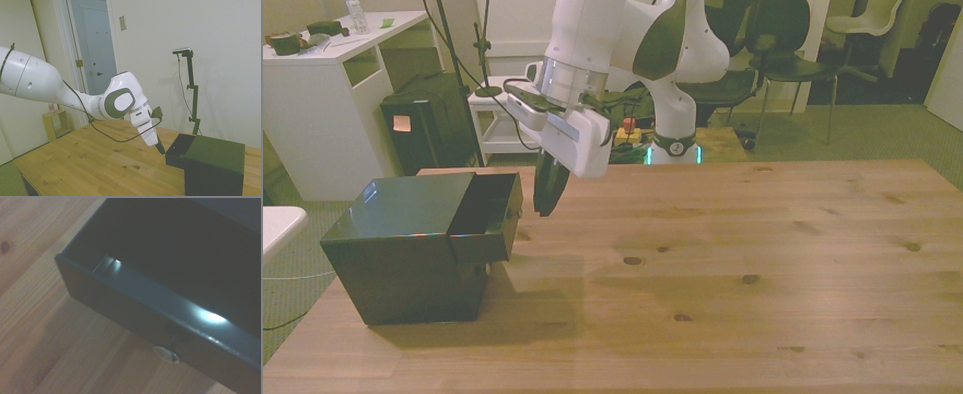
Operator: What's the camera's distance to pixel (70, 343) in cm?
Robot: about 27.3 centimeters
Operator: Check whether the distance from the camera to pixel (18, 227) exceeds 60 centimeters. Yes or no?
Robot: no
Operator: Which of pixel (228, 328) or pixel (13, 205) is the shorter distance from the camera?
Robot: pixel (228, 328)
